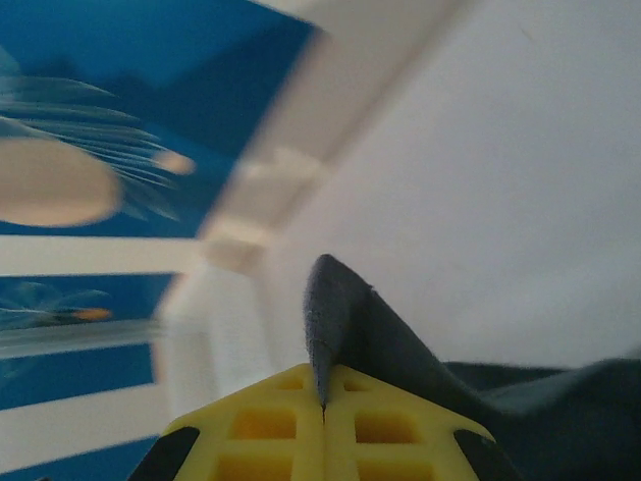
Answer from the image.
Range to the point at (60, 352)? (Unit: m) 0.839 m.
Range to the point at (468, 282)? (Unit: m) 0.395 m.
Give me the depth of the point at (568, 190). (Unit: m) 0.321 m.
